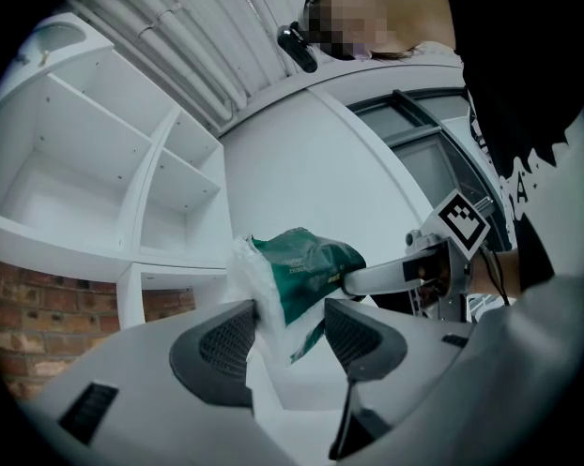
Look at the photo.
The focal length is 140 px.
1. Who's closer to the camera, the spot at (188,285) or the spot at (281,307)?
The spot at (281,307), I think.
2. Would you say the spot at (245,159) is behind the spot at (287,155), depth-wise, from the camera's view?
yep
3. Determine the distance from the spot at (281,307) to the spot at (245,159).
The distance is about 117.9 centimeters.
4. Checking: how far is the spot at (384,166) from my camera right now?
The camera is 63.7 centimeters from the spot at (384,166).
